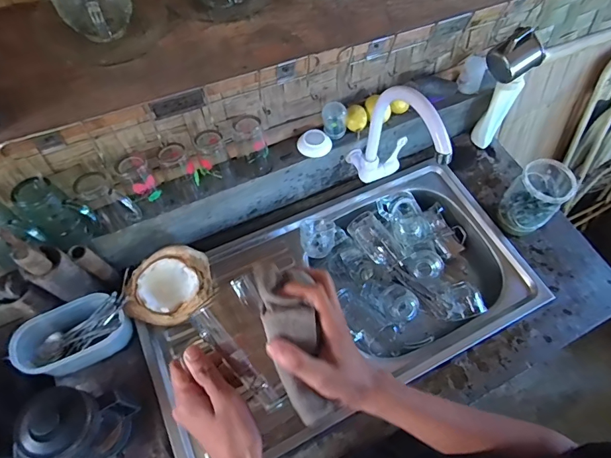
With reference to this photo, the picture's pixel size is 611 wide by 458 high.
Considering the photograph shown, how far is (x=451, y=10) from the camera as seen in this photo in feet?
1.789

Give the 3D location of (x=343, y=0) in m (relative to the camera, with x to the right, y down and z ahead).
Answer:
(0.052, -0.311, 0.541)

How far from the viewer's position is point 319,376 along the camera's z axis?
1.254 feet

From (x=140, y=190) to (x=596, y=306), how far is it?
90.8 centimetres

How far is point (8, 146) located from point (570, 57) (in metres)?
1.257

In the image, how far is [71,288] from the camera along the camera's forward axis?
2.259 ft

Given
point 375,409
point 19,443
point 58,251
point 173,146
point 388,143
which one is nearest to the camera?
point 375,409

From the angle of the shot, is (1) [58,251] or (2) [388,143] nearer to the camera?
(1) [58,251]

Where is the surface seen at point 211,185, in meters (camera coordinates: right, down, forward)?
(-0.177, -0.082, 0.762)

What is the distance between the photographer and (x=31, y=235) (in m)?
0.633

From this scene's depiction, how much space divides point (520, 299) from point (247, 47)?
2.279 feet

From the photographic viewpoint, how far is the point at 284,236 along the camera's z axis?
0.831m

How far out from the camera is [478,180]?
0.929 meters

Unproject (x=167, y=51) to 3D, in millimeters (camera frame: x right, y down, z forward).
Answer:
(-160, -207, 473)

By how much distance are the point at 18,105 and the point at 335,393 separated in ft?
1.417

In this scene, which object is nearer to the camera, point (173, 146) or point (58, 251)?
point (58, 251)

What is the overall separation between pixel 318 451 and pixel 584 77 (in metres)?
1.241

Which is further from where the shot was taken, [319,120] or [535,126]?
[535,126]

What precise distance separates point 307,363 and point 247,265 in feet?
1.614

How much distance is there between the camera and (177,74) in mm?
463

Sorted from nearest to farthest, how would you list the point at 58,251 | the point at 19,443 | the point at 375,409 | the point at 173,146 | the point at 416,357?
the point at 375,409 < the point at 19,443 < the point at 58,251 < the point at 173,146 < the point at 416,357

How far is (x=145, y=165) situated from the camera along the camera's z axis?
679 mm

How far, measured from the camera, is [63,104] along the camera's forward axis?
42.7 centimetres
